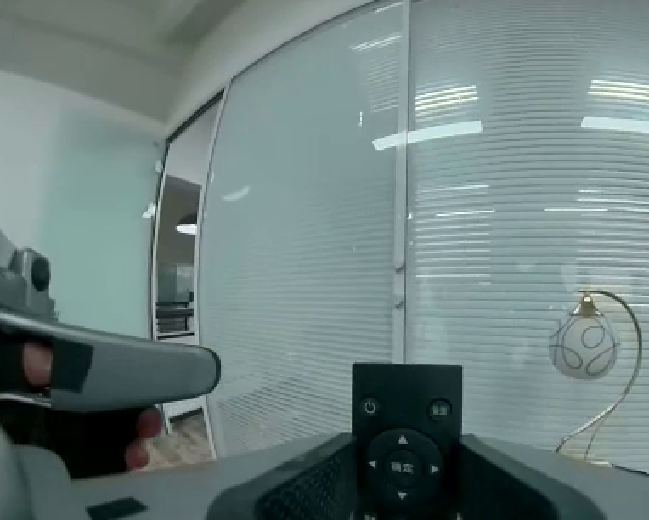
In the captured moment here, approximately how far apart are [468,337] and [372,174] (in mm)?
550

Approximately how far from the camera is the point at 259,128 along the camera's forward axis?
1212 mm

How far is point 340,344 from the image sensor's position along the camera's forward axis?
77.0cm

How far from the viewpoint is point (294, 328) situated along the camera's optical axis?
2.947ft

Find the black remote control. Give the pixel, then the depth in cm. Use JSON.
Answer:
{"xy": [405, 500], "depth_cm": 6.8}

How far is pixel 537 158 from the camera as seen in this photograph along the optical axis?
48.5 cm

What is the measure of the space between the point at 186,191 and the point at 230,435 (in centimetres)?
209.1

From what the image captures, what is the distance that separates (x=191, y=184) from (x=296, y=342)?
2.039 metres

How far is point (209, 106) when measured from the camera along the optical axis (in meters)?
1.757

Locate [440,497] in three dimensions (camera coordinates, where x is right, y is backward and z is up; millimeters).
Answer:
(37, -63, -88)

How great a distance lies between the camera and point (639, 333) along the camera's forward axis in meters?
0.223

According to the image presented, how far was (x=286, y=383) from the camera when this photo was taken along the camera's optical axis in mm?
903

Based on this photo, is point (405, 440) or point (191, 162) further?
point (191, 162)

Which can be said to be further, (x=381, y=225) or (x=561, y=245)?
(x=381, y=225)

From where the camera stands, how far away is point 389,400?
0.274 feet

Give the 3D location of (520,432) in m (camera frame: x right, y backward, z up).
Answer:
(0.454, -0.404, -0.416)

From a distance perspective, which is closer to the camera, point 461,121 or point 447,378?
point 447,378

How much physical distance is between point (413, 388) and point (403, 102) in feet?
2.916
